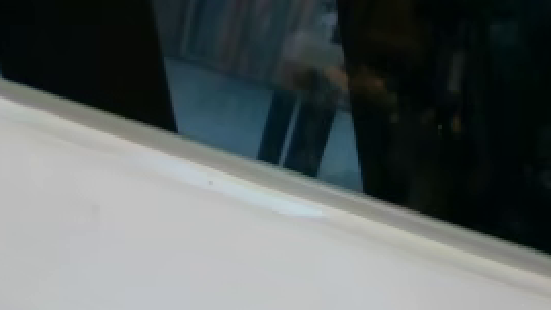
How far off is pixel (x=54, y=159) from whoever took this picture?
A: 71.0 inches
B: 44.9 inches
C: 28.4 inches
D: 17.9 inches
C
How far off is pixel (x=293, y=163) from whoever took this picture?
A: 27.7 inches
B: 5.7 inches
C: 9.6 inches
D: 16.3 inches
A
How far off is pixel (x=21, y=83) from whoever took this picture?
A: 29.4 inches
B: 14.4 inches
A
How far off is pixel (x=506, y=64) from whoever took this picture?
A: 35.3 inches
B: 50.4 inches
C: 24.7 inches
C
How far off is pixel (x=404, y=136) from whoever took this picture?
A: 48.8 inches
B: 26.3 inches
B
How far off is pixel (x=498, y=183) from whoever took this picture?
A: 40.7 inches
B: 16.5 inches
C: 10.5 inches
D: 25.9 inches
D
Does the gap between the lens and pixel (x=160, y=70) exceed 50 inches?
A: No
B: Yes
A
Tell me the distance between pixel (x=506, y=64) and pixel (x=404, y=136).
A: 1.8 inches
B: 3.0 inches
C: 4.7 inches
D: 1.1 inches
C
